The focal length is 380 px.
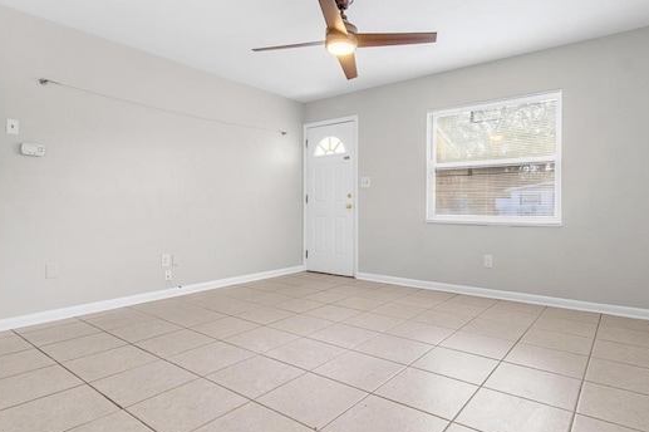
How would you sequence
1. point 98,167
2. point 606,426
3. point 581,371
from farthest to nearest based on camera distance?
1. point 98,167
2. point 581,371
3. point 606,426

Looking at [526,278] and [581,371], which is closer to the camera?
[581,371]

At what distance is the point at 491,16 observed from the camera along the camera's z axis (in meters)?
3.10

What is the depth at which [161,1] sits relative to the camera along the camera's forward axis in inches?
115

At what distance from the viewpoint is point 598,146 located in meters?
3.51

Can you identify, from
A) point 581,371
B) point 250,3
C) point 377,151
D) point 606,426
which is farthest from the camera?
point 377,151

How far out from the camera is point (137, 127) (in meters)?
3.87

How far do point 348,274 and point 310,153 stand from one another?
187 centimetres

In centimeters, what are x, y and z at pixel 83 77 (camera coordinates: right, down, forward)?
(-220, -127, 347)

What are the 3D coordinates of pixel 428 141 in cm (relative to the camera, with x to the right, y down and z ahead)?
(126, -91, 459)

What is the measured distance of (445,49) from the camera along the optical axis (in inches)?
148

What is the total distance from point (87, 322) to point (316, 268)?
3108mm

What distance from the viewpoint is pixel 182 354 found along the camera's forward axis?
261 cm

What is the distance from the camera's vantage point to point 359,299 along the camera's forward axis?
162 inches

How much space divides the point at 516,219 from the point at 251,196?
3176mm

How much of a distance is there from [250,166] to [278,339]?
2738 mm

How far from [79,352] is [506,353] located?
290 cm

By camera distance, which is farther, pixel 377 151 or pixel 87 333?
pixel 377 151

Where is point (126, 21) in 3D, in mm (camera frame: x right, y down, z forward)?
(-1706, -1670, 3248)

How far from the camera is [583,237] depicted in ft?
11.8

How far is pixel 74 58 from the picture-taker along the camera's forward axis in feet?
11.2

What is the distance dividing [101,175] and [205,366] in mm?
2246

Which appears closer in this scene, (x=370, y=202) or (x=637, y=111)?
(x=637, y=111)
